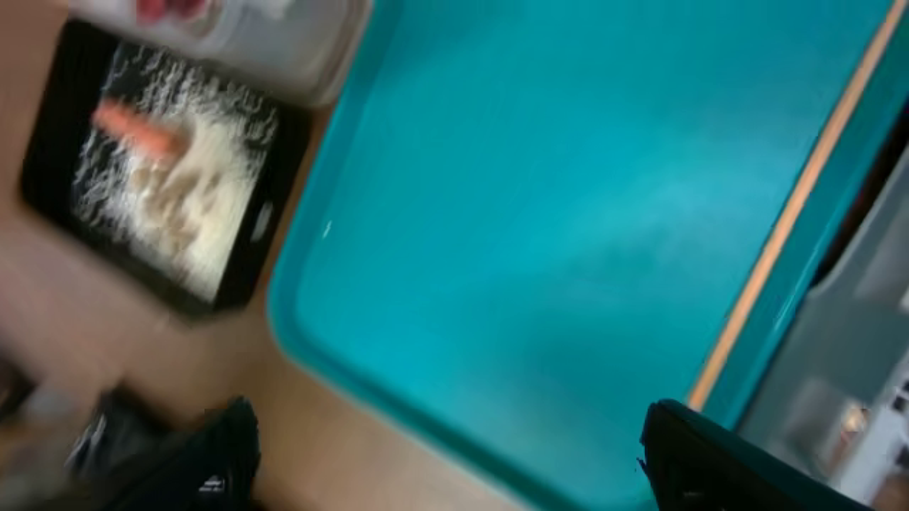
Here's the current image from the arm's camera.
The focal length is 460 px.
How far ahead of the fingertips is the teal plastic tray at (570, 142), measured along the gripper's pointing direction?
[A] 8.5 cm
[B] 5.4 cm
[C] 21.4 cm
[D] 13.5 cm

[C]

I'm trying to aim at the teal plastic tray — tell me the sideways and up/down shift.
[A] 7.2 cm right and 1.6 cm up
[B] 7.2 cm left and 1.6 cm up

[A]

